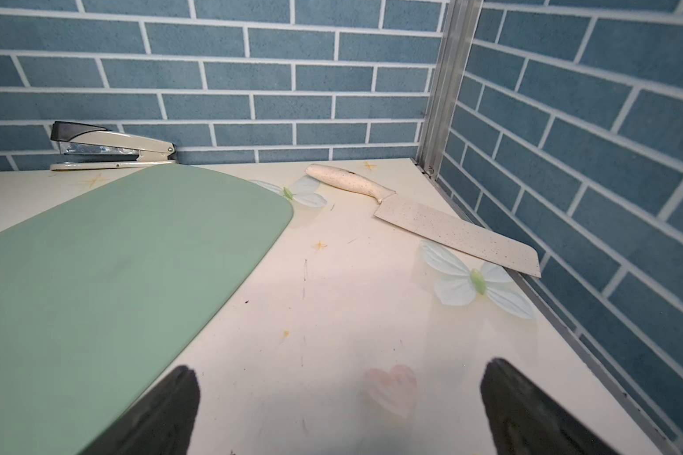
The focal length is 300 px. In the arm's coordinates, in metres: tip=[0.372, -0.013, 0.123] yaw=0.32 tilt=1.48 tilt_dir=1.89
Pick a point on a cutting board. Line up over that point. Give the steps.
Cutting board: pixel (51, 320)
Spot straight below the gripper: below the image
Offset right in the image ≈ -0.218 m
Offset up in the image ≈ 0.093 m
Image right, in the arm's axes = (cos(yaw), sin(yaw)) = (cos(0.32), sin(0.32)) = (0.949, 0.315)
Image up, in the arm's axes = (-sin(yaw), cos(yaw)) = (-0.315, 0.949)
Move = offset right × image right + offset up × image up = -0.218 × (0.949, 0.315) + 0.093 × (-0.315, 0.949) = (-0.236, 0.020) m
Target = tip + move = (0.372, -0.013) + (-0.236, 0.020) = (0.136, 0.007) m
Distance to move = √((-0.236)² + 0.020²) = 0.237 m
Lined up before moving (within 0.02 m)? 0.237 ≥ 0.02, so no
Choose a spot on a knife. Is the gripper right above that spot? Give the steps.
Knife: pixel (420, 219)
Spot straight below the gripper: below the image
Offset right in the image ≈ 0.113 m
Offset up in the image ≈ 0.250 m
Image right, in the arm's axes = (cos(yaw), sin(yaw)) = (cos(0.32), sin(0.32)) = (0.949, 0.315)
Image up, in the arm's axes = (-sin(yaw), cos(yaw)) = (-0.315, 0.949)
Move = offset right × image right + offset up × image up = 0.113 × (0.949, 0.315) + 0.250 × (-0.315, 0.949) = (0.028, 0.273) m
Target = tip + move = (0.372, -0.013) + (0.028, 0.273) = (0.400, 0.260) m
Distance to move = √(0.028² + 0.273²) = 0.274 m
Lined up (within 0.02 m)? 0.274 ≥ 0.02, so no
